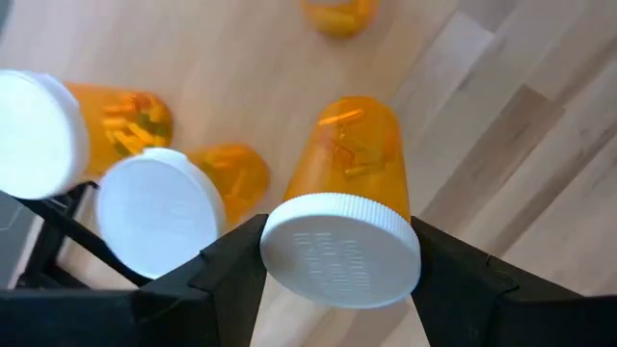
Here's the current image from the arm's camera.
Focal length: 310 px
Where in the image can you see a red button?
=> red button not found
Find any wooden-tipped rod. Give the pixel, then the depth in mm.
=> not found
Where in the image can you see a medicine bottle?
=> 349,208
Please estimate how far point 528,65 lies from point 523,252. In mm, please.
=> approx. 173 mm
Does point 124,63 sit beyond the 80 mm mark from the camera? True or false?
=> true
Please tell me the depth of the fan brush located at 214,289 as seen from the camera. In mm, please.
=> no fan brush in this image
